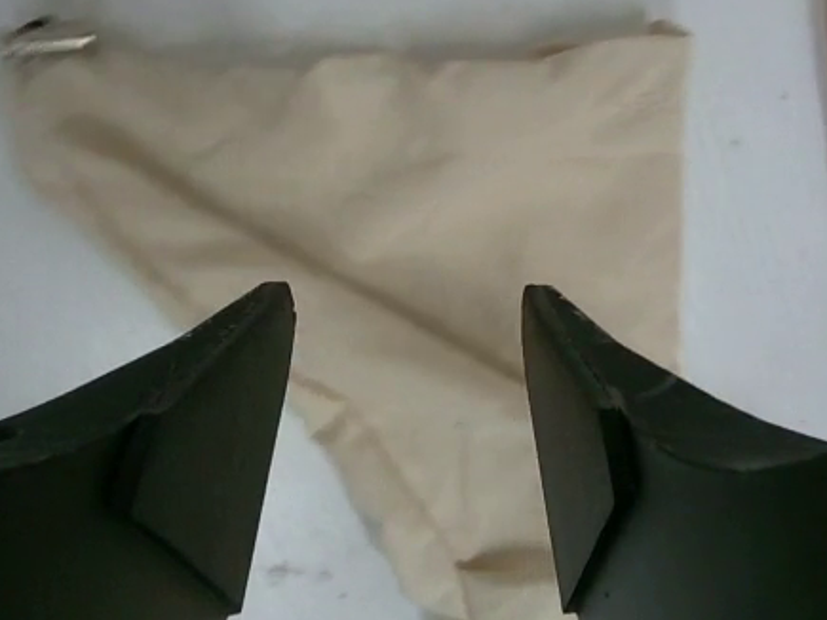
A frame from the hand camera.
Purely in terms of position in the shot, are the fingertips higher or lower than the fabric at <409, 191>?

lower

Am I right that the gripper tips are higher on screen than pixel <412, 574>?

yes

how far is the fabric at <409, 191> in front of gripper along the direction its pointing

7.5 centimeters

